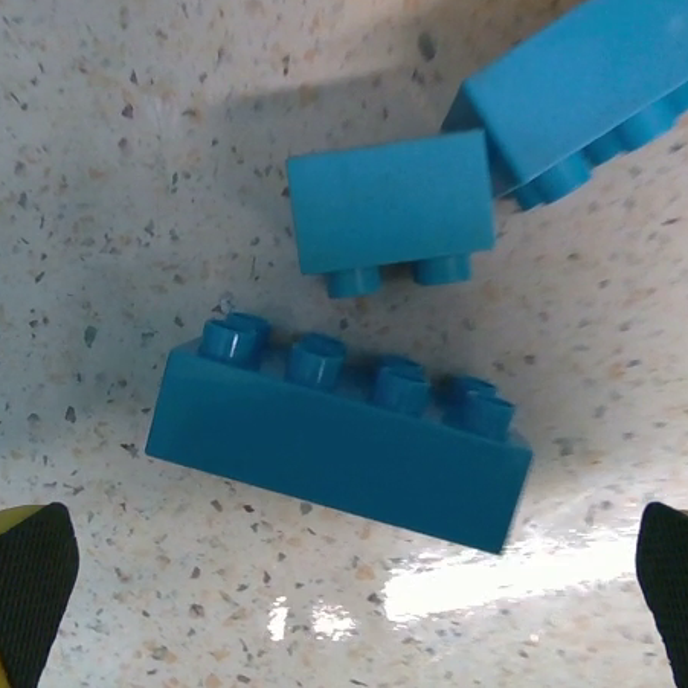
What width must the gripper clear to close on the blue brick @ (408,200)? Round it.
2 centimetres

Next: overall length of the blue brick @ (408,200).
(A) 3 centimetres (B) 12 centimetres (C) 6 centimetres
A

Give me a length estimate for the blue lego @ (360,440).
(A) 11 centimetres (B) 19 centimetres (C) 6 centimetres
C

